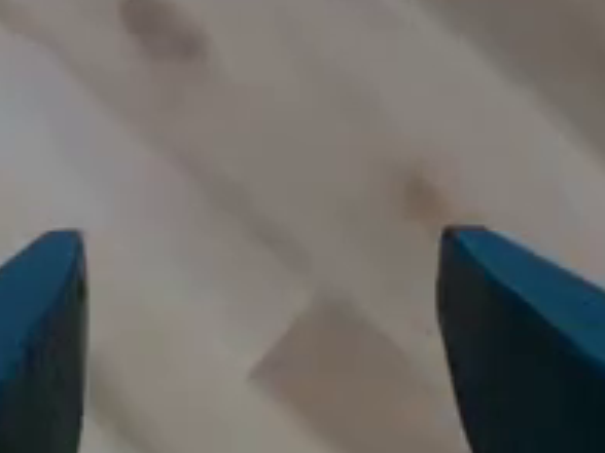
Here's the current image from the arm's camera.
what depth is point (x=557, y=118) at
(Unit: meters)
Point (x=557, y=118) sits about 0.345m away.

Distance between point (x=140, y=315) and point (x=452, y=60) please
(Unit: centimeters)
Straight line: 13.5cm.

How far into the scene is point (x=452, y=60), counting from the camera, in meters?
Its depth is about 0.340m.

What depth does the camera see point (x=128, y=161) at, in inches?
Maybe 13.1in.

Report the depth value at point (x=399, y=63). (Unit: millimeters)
It's 339mm away.

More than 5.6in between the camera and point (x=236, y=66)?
yes

